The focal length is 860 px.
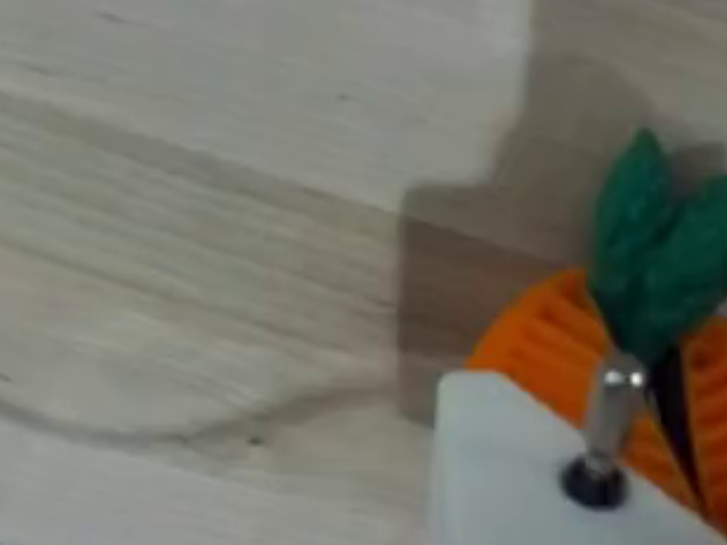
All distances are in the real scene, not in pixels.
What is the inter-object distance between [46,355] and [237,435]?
53 mm

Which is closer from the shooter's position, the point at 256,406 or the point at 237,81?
the point at 237,81

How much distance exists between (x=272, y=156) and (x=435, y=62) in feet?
0.14

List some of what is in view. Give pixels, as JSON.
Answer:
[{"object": "vegetable", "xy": [673, 246]}]

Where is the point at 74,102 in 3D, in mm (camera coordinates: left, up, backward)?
(63, 37, -191)

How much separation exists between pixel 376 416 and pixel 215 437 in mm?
44

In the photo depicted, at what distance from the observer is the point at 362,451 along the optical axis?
0.759ft

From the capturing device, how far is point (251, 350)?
0.22 meters

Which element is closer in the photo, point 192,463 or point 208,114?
point 208,114

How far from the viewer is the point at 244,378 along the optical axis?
0.731 feet

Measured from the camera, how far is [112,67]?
186 millimetres

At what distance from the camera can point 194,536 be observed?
0.25 meters

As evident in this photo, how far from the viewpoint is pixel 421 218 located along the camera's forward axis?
19.7 centimetres

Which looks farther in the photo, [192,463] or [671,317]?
[192,463]

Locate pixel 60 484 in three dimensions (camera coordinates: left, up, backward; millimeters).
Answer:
(85, -60, -246)

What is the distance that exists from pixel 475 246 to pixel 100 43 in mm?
93

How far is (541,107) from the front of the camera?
0.595 ft

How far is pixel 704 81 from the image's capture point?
175mm
